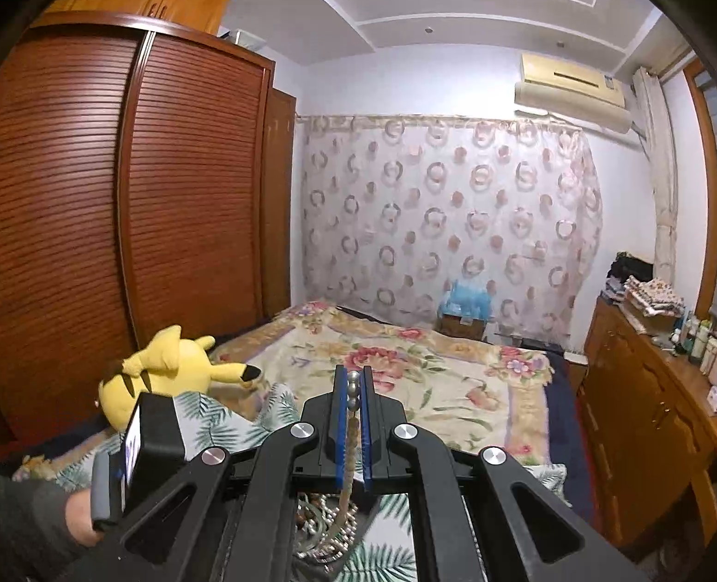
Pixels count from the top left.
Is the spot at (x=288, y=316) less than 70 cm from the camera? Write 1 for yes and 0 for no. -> 0
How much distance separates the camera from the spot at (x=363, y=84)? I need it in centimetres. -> 184.2 cm
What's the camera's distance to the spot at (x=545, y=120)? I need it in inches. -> 53.2 in
